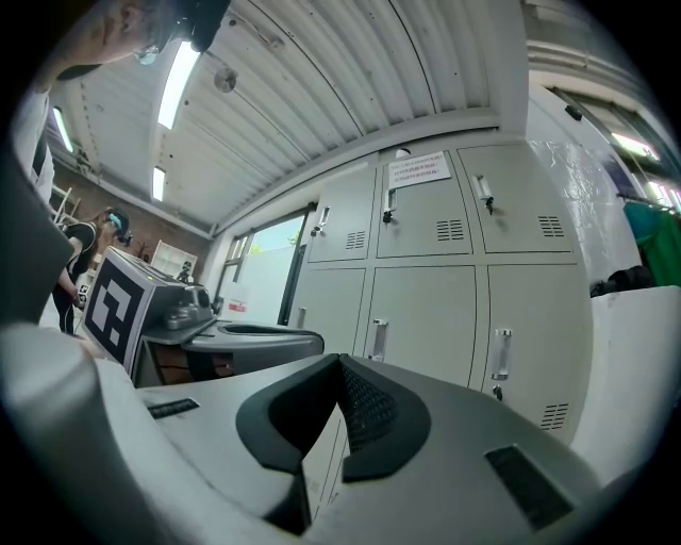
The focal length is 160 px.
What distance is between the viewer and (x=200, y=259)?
3.398m

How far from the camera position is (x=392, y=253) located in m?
0.449

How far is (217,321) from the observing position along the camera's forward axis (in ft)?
0.444

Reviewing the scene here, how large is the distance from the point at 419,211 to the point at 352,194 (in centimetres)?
29.9

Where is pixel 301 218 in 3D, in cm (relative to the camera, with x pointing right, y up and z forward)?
(-57.3, 77.8, 225.3)

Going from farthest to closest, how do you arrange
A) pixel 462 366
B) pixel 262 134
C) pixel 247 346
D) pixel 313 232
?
pixel 262 134
pixel 313 232
pixel 462 366
pixel 247 346

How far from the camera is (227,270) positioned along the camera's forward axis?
3.208 m

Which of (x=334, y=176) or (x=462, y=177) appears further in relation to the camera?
(x=334, y=176)

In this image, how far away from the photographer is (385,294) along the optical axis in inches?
16.58

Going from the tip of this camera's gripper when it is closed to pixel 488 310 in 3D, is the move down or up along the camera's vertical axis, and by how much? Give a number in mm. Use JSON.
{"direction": "down", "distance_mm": 31}

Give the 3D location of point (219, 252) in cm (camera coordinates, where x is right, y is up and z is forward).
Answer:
(-282.2, 44.3, 321.9)

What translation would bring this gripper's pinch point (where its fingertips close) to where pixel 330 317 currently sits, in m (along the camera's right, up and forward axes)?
(-0.026, -0.091, 0.385)

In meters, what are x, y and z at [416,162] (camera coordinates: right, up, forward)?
(0.282, 0.408, 0.498)

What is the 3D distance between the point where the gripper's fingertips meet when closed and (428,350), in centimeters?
32.3

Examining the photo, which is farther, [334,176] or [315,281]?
[334,176]

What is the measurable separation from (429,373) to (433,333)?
91mm

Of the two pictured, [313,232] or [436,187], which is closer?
[436,187]

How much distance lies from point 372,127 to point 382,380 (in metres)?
1.865

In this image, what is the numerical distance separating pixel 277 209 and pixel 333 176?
118.3cm

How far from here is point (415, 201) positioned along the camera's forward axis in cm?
45.6

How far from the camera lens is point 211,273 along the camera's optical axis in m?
3.045

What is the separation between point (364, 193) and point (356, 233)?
18.7 centimetres

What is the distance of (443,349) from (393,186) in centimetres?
52.8

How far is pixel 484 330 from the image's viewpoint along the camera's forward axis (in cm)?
26.5

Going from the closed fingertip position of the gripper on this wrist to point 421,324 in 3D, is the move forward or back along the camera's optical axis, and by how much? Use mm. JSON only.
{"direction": "forward", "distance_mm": 241}

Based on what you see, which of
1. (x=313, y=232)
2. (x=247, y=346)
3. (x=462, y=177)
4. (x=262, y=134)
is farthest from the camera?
(x=262, y=134)

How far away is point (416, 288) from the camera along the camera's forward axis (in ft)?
1.248
